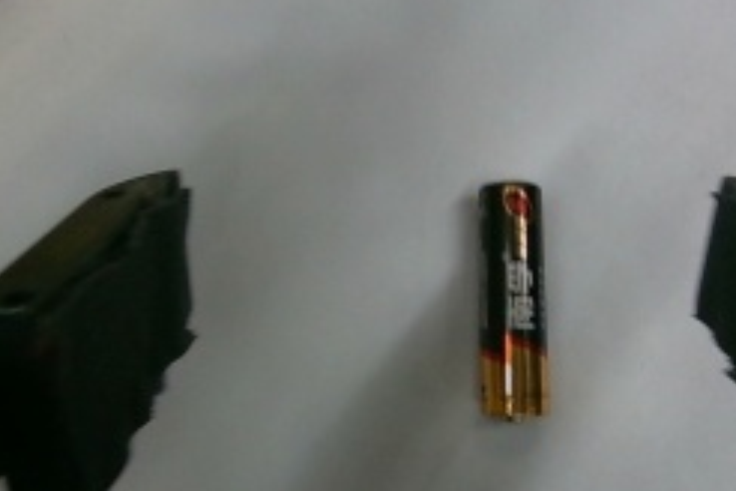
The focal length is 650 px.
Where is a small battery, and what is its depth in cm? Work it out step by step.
Position in the image: (510, 217)
Opposite edges: (506, 183), (517, 419)
Apparent size = sqrt((517 - 506)^2 + (419 - 183)^2) = 236 px
Physical size ≈ 4.8 cm
Depth = focal length * physical size / apparent size = 650 * 4.8 / 236 = 13.2 cm
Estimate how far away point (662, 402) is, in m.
0.141
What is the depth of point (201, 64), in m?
0.163
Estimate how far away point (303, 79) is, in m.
0.162
